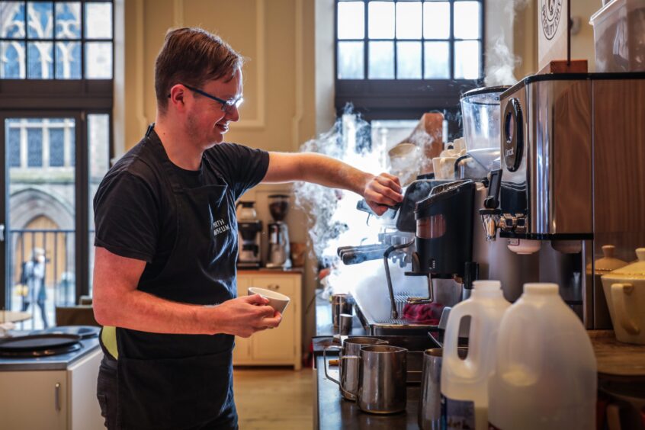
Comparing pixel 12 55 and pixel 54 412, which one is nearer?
pixel 54 412

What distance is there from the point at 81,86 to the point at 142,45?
2.41 feet

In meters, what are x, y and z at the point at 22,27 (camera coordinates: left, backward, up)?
(2.81, -6.21, 1.76)

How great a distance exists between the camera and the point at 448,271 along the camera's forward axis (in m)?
1.85

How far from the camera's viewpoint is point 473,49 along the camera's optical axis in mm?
6398

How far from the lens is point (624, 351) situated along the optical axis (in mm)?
1203

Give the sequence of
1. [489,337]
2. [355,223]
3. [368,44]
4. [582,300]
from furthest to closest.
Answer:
[368,44] > [355,223] > [582,300] > [489,337]

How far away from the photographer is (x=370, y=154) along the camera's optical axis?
6227mm

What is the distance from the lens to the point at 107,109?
628 cm

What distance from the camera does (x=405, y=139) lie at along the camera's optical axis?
3.42 m

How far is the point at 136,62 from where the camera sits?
240 inches

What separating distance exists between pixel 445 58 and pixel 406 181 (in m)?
3.70

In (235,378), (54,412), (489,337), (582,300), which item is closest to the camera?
(489,337)

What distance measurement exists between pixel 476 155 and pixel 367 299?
3.21 feet

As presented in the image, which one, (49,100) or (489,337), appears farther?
(49,100)

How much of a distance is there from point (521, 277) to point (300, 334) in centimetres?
419

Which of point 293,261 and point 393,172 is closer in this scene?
point 393,172

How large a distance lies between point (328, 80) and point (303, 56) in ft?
1.20

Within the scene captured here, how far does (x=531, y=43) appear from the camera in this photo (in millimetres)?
5914

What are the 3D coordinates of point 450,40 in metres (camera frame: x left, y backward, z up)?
(-1.24, -6.38, 1.68)

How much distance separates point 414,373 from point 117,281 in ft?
2.51

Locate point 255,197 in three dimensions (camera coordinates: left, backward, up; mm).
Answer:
(621, -6102, 165)

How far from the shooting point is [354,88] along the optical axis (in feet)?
21.0
